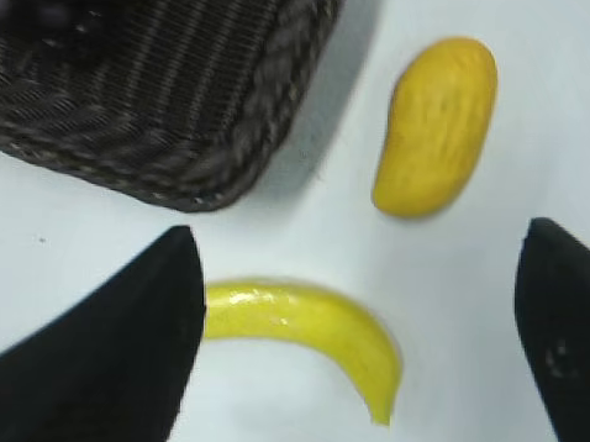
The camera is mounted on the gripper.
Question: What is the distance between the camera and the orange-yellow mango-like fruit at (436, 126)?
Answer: 0.33 meters

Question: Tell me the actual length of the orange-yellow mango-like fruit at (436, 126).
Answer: 0.11 meters

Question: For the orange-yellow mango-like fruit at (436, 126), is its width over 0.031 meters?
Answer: yep

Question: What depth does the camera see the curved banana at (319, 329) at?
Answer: 0.34 meters

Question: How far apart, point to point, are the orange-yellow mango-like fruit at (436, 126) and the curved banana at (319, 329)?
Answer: 0.13 meters

